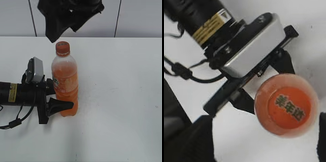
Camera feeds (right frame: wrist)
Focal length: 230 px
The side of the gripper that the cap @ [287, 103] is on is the right.
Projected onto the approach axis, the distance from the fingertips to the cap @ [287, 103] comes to four centimetres.
